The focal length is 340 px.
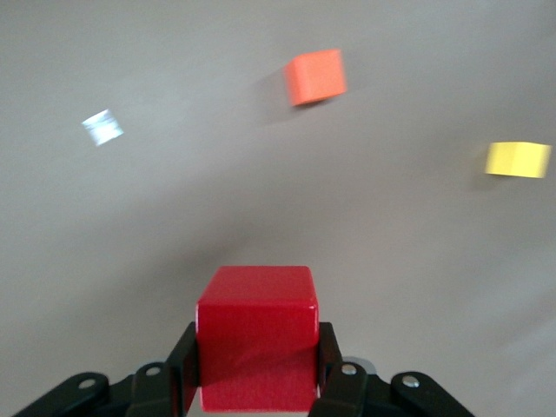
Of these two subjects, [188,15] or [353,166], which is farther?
[353,166]

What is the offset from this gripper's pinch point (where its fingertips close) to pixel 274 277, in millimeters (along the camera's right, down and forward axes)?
(8, -30, 0)

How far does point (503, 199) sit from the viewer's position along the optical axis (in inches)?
21.67

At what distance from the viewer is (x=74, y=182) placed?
37.4 cm

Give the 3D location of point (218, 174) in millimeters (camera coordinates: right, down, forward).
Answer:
(-77, -47, 417)

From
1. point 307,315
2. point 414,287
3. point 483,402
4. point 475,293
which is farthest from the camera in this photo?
point 483,402

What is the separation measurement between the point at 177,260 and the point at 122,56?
241 millimetres

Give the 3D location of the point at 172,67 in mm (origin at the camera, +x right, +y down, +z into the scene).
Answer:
(-123, -165, 381)

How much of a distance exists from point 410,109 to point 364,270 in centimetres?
24.0

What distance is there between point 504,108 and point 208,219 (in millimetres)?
478

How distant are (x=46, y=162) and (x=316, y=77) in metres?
0.31

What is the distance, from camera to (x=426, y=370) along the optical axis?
573mm

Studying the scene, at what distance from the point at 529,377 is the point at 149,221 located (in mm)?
753

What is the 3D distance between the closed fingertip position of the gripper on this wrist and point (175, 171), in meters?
0.29

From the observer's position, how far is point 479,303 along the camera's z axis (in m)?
0.58

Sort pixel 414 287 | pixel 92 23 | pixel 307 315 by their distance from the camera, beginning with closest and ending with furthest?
pixel 307 315, pixel 92 23, pixel 414 287

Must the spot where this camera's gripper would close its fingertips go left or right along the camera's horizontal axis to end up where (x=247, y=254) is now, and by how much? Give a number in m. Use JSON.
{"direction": "left", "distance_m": 0.034}

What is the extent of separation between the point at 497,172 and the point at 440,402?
530 millimetres

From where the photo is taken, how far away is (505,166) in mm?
509

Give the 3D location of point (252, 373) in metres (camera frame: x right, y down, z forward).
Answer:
(-0.011, 0.065, 0.135)

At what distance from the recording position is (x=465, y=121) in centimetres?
50.2

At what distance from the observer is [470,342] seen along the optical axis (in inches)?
23.19

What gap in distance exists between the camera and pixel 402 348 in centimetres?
54.9

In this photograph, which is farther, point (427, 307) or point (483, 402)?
point (483, 402)

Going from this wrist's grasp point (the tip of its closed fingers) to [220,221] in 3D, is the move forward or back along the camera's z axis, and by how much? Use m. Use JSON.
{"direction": "forward", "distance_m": 0.264}

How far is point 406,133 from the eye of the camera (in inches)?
18.84

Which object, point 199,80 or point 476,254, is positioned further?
point 476,254
